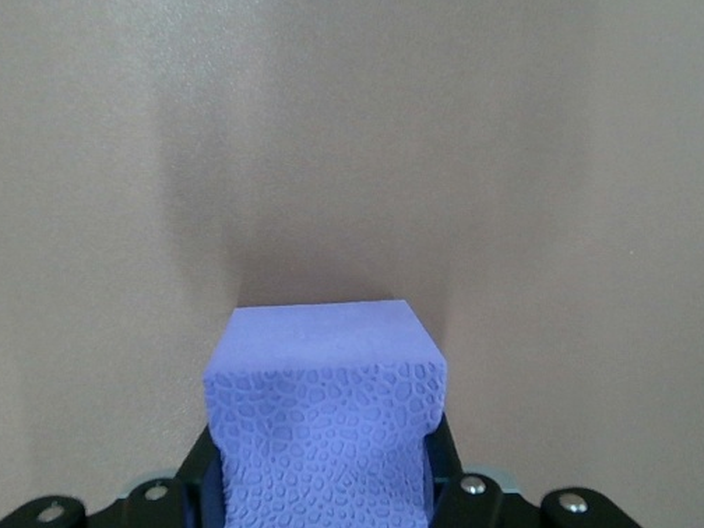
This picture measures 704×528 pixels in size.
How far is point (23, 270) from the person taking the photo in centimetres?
18.2

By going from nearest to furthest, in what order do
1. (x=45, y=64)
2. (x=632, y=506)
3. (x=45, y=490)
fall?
(x=45, y=64) < (x=45, y=490) < (x=632, y=506)

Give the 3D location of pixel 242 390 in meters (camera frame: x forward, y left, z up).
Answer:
(0.130, 0.026, -0.030)

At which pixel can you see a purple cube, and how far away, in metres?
(323, 442), 0.133 metres

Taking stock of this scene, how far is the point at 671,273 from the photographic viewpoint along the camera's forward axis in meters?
0.202

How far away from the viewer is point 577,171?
0.191 m

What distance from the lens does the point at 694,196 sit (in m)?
0.197

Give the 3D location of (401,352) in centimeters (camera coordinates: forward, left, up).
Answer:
(13.8, -1.3, -2.2)

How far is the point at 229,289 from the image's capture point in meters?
0.189

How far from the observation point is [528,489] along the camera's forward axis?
0.214 m

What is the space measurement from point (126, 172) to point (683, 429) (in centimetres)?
23.3

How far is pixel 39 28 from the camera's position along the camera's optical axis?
169mm

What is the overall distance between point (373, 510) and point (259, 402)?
0.040 metres

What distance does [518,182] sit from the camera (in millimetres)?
190

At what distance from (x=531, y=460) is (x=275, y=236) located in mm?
132

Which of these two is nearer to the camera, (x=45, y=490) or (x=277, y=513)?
(x=277, y=513)

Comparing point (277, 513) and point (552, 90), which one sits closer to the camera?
point (277, 513)

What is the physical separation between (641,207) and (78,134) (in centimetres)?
19.9
